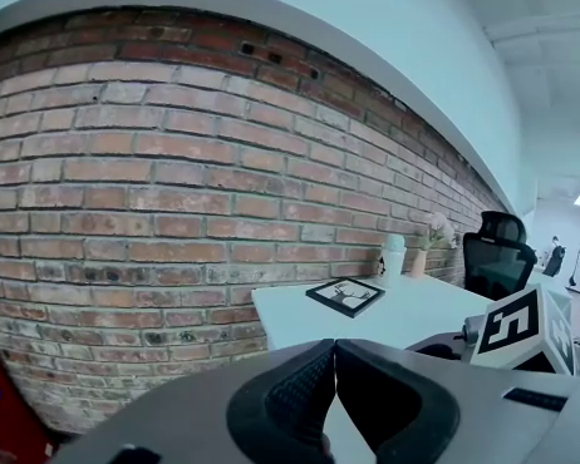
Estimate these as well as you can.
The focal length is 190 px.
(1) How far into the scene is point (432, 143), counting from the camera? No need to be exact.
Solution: The distance from the camera to point (432, 143) is 684 mm.
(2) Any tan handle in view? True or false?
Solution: False.
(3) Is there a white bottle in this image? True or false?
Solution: True.
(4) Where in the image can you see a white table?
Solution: (424, 306)
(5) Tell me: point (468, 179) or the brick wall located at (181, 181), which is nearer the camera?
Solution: Comparing point (468, 179) with the brick wall located at (181, 181), the nearer to the camera is the brick wall located at (181, 181).
